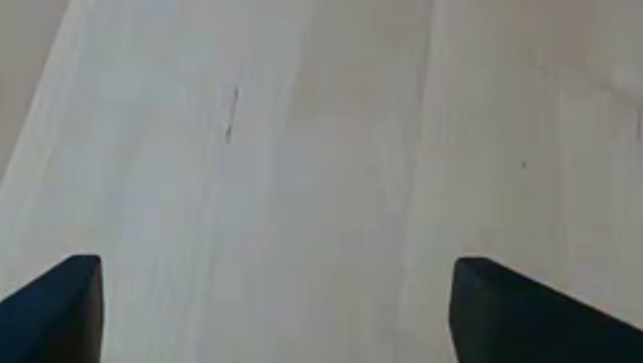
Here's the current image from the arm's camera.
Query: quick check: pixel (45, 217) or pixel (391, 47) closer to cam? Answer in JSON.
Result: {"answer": "pixel (45, 217)"}
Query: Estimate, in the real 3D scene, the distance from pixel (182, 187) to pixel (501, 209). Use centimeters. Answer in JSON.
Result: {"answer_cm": 10.7}
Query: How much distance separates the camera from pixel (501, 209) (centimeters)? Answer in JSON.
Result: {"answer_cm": 27.9}
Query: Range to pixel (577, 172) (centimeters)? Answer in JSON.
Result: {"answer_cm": 28.8}
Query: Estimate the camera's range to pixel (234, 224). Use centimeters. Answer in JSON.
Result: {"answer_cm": 26.7}
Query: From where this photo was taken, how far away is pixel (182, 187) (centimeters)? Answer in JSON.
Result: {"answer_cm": 27.1}
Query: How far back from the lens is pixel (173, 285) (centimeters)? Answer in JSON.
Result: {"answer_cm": 25.6}
